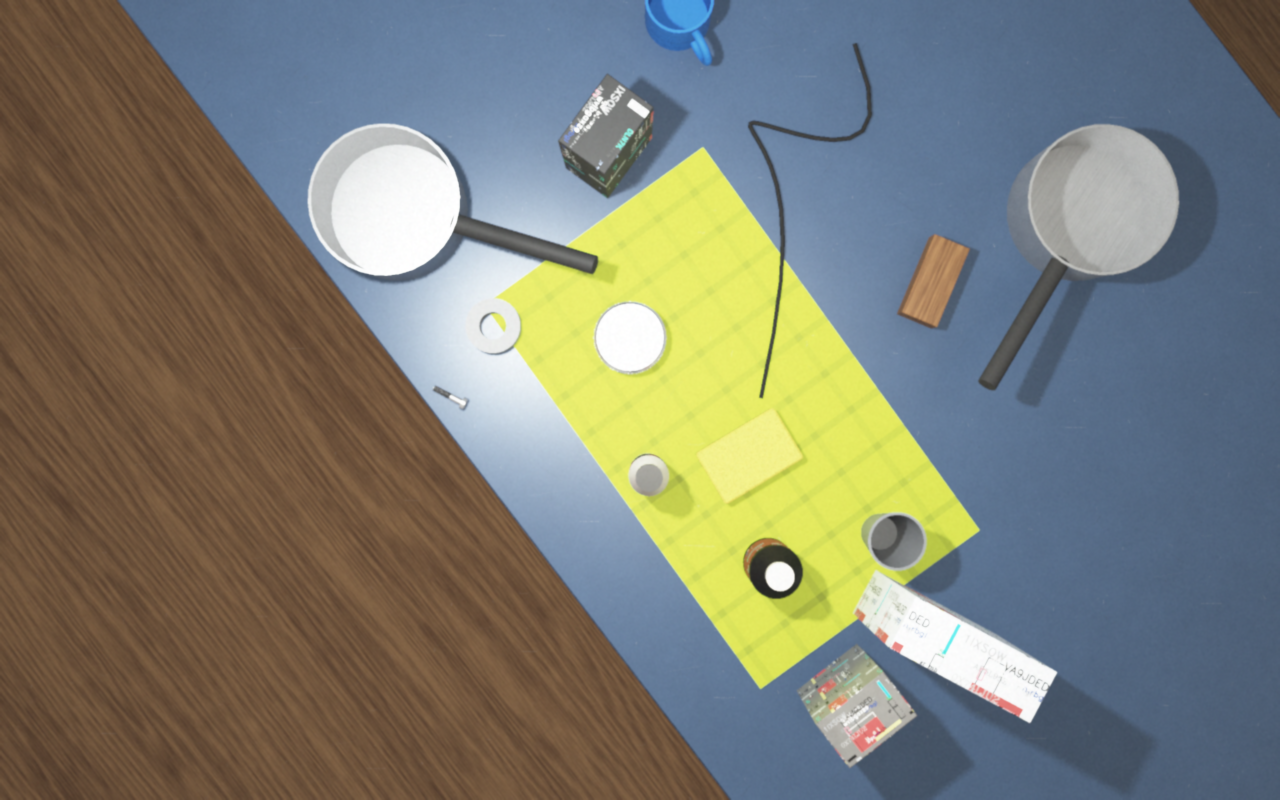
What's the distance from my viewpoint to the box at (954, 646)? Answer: 4.4 ft
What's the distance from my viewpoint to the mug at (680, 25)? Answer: 5.2 ft
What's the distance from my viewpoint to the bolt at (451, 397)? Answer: 5.1 ft
